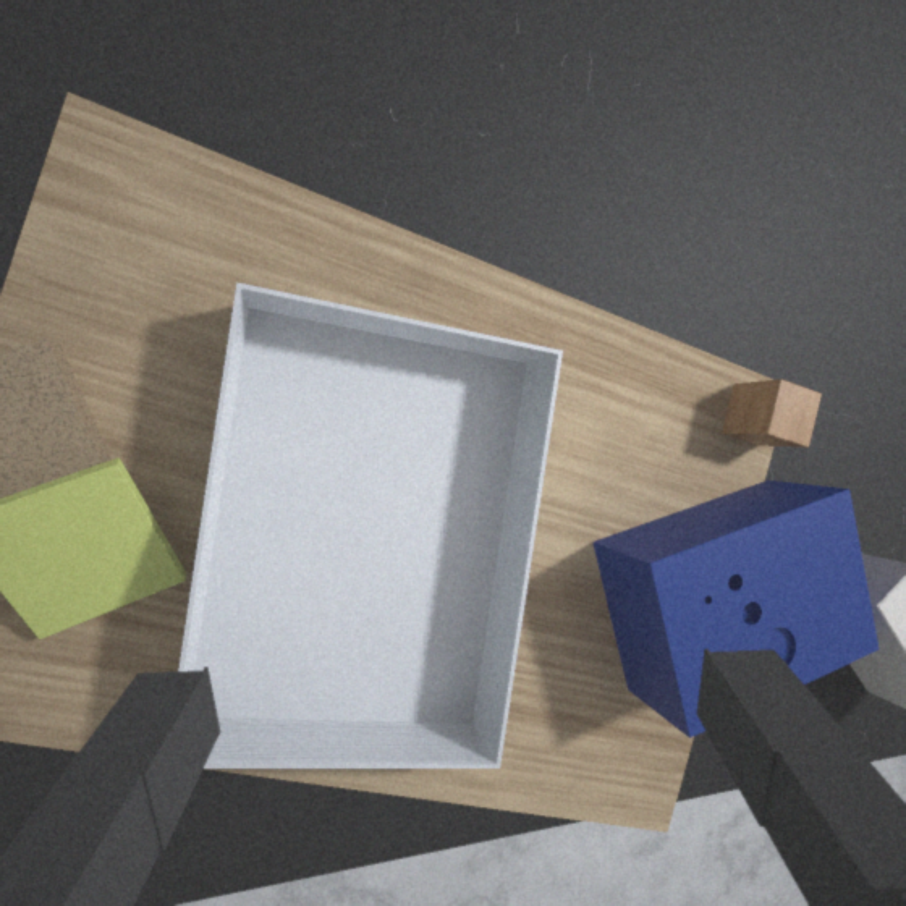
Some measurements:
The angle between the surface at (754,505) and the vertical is 0°.
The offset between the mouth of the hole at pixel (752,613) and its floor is 0.6 cm.
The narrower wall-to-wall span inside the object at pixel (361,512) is 16.1 cm.
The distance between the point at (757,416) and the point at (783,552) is 8.6 cm.
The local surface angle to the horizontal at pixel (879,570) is 90°.
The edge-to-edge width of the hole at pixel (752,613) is 1.3 cm.
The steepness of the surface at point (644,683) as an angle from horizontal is 90°.
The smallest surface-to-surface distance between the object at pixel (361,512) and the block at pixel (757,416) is 14.5 cm.
